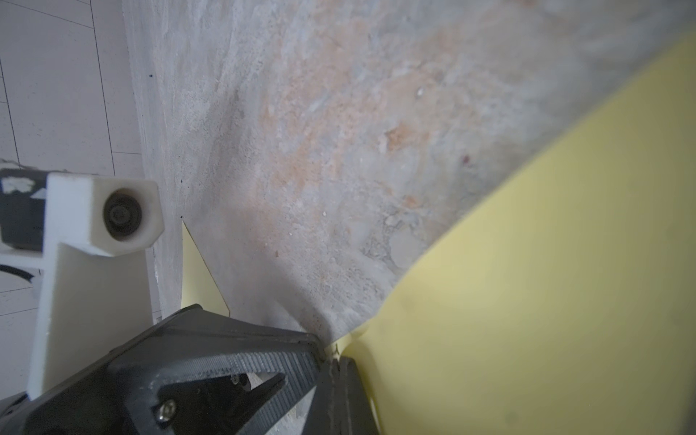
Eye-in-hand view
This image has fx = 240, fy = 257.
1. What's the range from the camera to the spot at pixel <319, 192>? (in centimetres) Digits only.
10.5
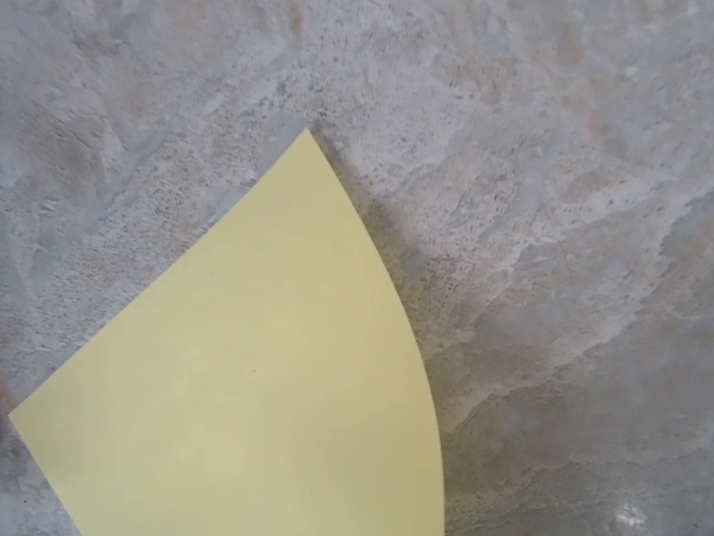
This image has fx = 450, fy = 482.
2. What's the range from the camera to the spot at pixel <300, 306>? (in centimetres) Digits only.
14.1
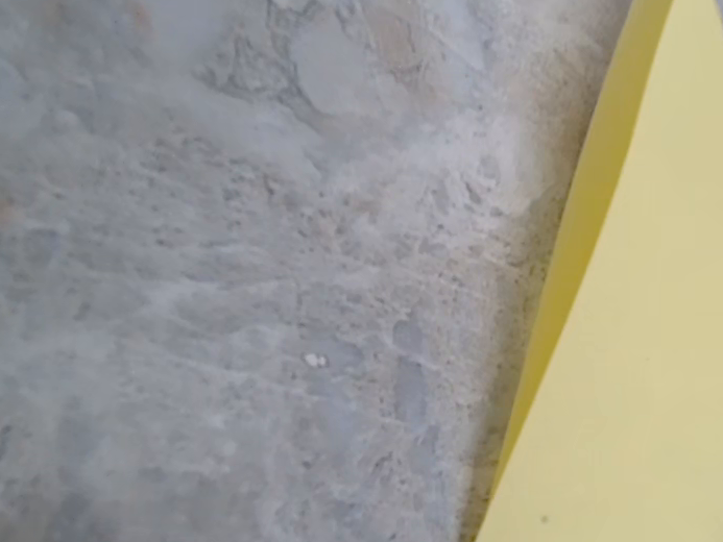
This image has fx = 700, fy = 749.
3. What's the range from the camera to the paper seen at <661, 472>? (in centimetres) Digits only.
10.1
